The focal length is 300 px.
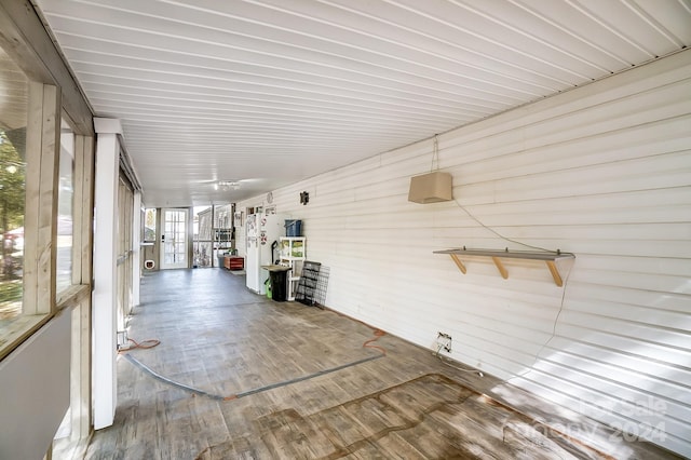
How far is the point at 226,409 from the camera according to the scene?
255 centimetres

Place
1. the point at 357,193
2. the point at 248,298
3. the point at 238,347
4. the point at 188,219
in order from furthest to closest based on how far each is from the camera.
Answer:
1. the point at 188,219
2. the point at 248,298
3. the point at 357,193
4. the point at 238,347

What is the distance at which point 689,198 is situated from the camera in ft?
6.57

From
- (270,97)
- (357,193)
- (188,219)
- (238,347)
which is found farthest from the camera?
(188,219)

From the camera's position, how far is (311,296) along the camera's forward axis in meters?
6.38

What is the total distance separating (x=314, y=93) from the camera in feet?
8.28

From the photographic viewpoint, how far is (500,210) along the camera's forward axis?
3057 mm

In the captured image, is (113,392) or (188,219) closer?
(113,392)

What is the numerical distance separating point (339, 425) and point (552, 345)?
76.8 inches

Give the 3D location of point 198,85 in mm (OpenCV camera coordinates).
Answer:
(-1125, -1100, 2312)

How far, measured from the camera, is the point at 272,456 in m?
2.03

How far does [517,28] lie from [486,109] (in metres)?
1.27

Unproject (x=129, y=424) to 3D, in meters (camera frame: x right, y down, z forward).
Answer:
(-1.70, 1.53, 2.38)

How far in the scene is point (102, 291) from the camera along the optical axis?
249cm

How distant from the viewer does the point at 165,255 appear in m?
12.3

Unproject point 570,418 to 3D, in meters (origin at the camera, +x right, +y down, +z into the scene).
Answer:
(1.80, 1.51, 2.42)

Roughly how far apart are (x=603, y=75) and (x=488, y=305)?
2.20 m

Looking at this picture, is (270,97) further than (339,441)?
Yes

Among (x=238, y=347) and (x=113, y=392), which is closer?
(x=113, y=392)

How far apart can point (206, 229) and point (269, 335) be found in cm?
1192

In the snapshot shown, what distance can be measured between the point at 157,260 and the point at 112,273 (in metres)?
11.1

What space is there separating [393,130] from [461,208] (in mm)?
1197

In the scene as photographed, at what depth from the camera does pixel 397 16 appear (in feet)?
5.35
